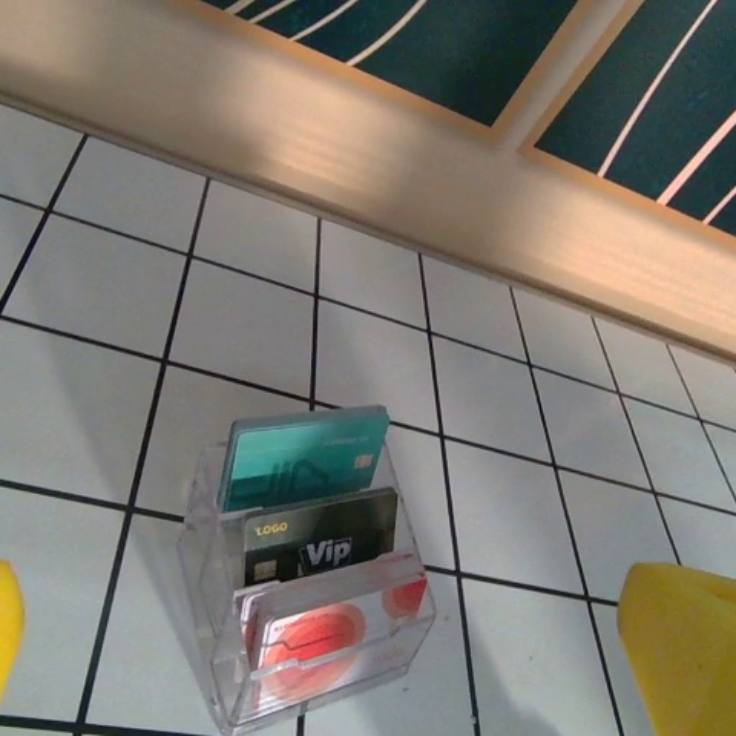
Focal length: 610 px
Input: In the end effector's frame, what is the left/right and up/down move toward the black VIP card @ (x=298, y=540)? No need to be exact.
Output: 0.01 m to the left and 0.13 m down
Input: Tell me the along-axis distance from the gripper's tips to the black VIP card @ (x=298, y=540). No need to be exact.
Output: 0.15 m
